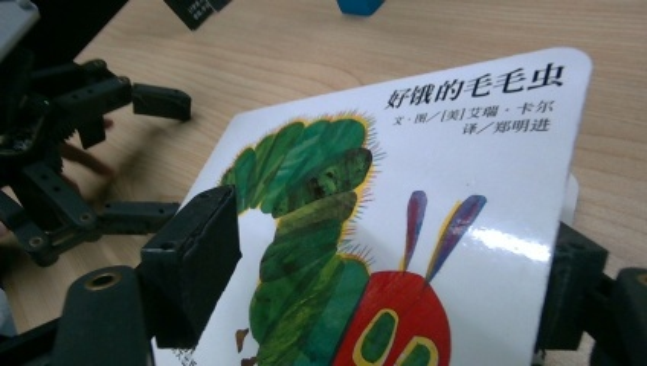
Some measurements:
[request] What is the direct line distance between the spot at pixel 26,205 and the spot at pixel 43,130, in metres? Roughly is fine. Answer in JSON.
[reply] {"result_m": 0.04}
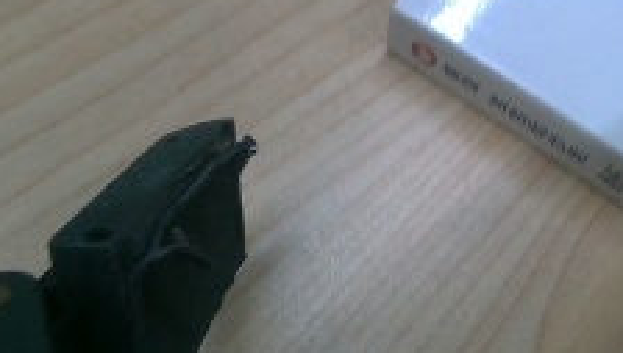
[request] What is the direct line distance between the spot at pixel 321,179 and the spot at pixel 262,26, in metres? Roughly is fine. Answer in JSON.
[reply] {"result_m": 0.04}
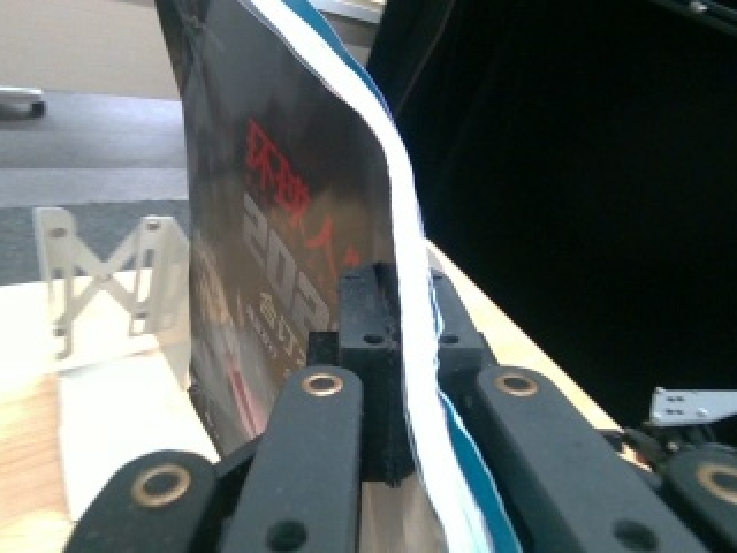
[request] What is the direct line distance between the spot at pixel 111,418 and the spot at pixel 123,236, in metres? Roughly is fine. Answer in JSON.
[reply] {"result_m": 1.24}
